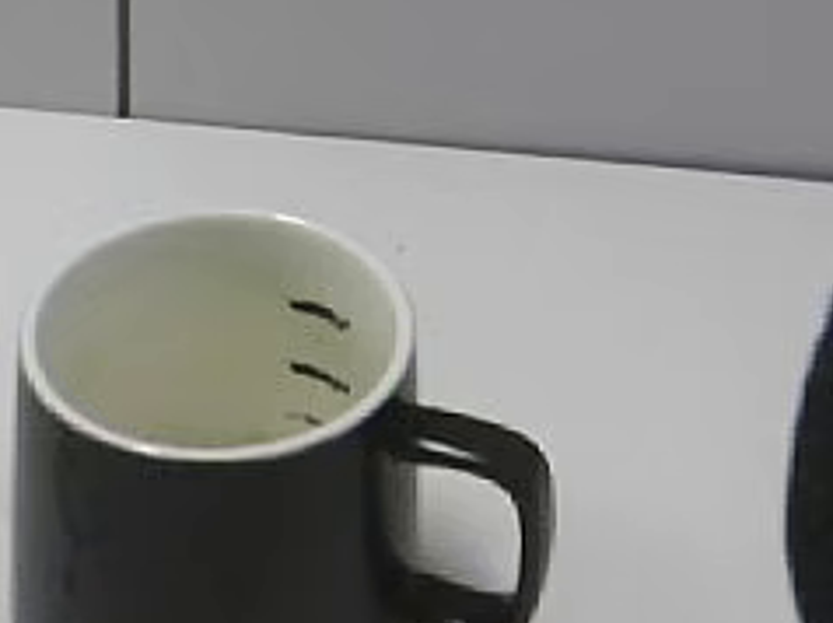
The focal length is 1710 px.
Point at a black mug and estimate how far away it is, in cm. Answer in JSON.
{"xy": [222, 509], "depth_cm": 31.8}
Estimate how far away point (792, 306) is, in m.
0.497
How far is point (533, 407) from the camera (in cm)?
45.6
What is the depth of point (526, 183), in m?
0.545
